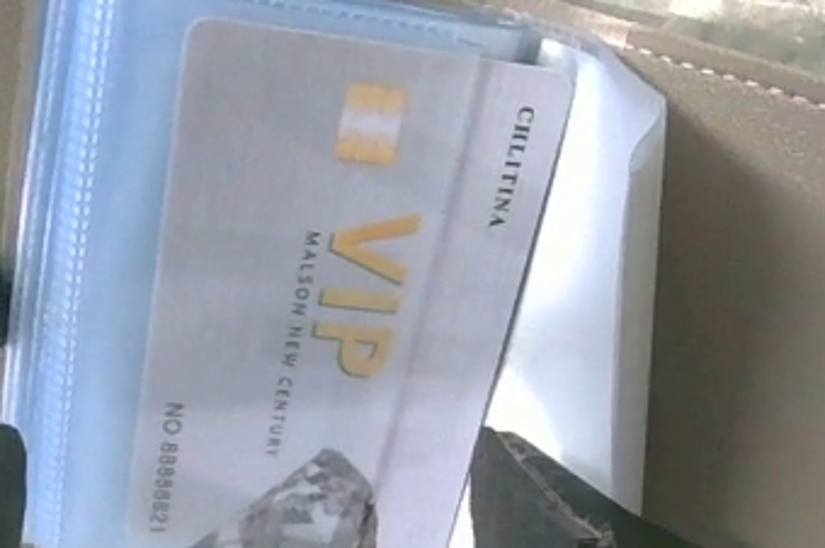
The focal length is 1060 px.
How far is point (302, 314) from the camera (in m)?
0.148
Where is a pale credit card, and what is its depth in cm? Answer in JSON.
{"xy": [362, 146], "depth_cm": 13.8}
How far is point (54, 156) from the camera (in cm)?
14.4
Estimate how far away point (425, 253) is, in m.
0.143
